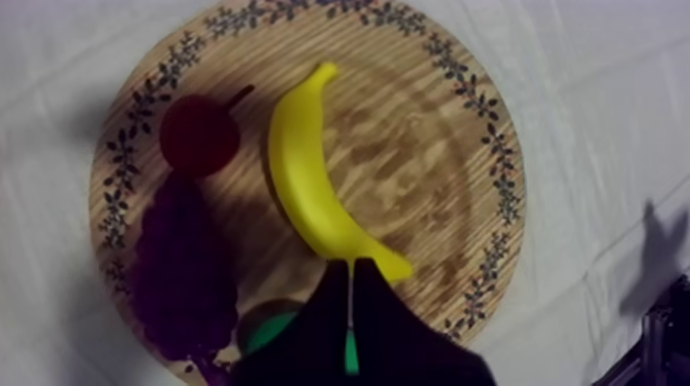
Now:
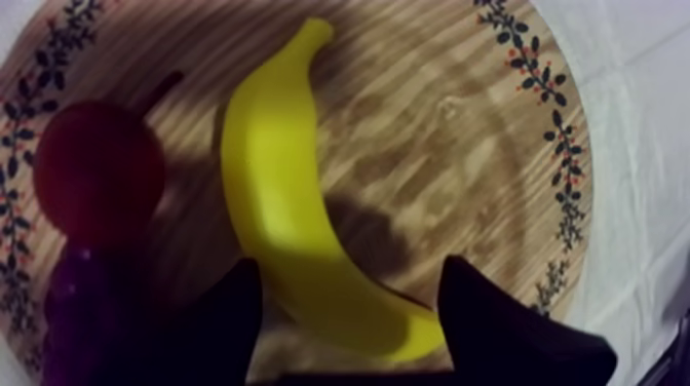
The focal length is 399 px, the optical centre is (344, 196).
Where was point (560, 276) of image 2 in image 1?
[503, 245]
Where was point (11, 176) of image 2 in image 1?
[131, 137]
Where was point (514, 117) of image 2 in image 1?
[459, 126]
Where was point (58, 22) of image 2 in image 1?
[175, 48]
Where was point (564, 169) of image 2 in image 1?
[499, 164]
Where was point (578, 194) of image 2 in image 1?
[512, 183]
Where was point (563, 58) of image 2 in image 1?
[495, 88]
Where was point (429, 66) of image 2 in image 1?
[400, 93]
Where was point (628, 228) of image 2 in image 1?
[569, 220]
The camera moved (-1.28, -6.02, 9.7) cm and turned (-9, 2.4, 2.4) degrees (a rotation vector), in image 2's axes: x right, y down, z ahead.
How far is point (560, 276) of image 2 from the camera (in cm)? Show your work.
In image 1: (503, 245)
Lens distortion: too large to triangulate
Depth by eye ≈ 20.6 cm
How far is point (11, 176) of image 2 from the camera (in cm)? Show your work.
In image 1: (131, 137)
Lens distortion: too large to triangulate
Depth by eye ≈ 12.4 cm
